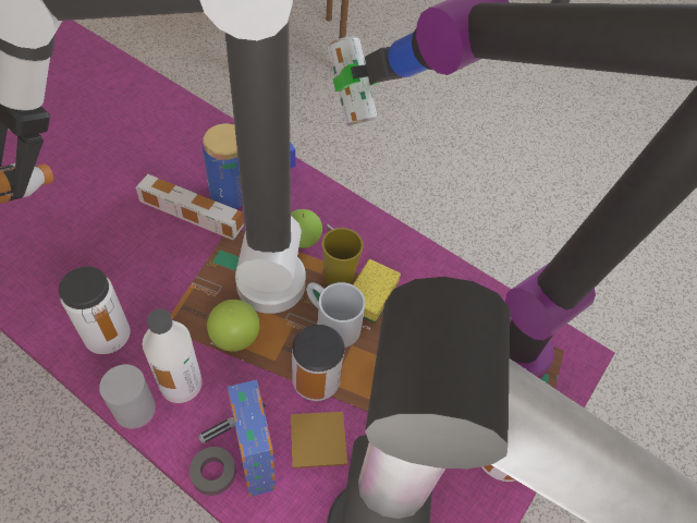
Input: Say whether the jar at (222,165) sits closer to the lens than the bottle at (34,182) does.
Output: Nope.
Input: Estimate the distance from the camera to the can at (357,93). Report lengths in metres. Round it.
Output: Around 1.01 metres.
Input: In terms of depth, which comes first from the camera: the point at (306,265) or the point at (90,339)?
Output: The point at (90,339).
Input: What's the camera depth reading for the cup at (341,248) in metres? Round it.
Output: Around 1.06 metres.
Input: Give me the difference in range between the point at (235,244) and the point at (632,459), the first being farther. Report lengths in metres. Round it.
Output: Around 0.65 metres.
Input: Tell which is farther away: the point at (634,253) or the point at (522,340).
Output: The point at (634,253).
